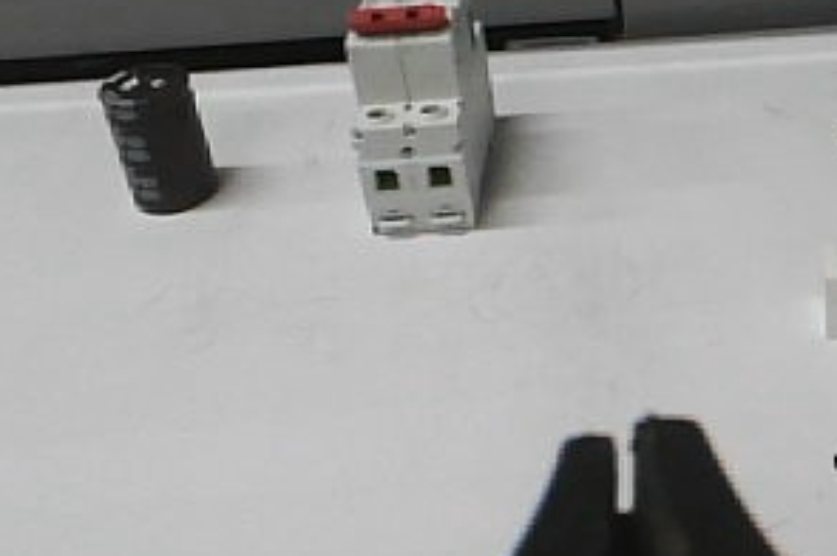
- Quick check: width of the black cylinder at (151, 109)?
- Something like 2.8 cm.
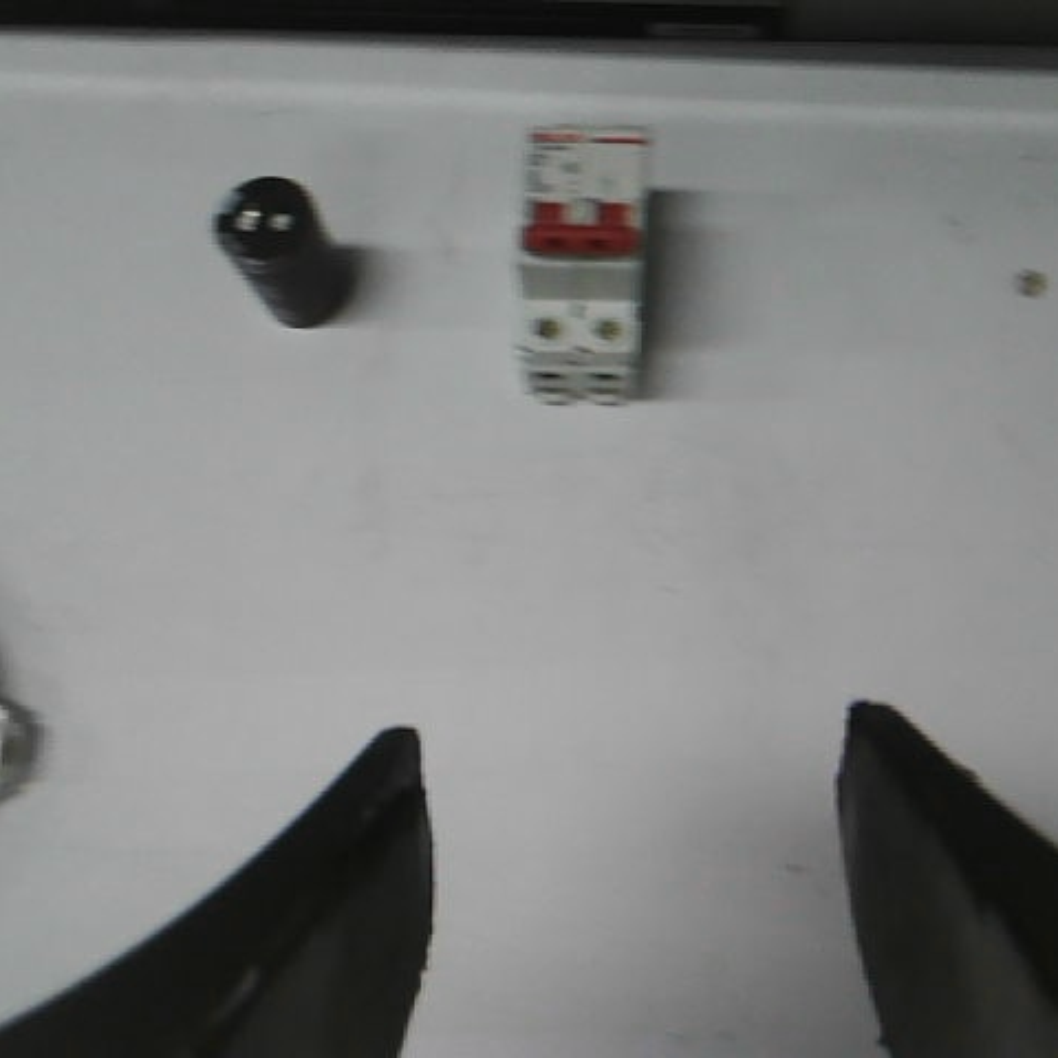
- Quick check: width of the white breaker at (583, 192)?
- Something like 3.4 cm.
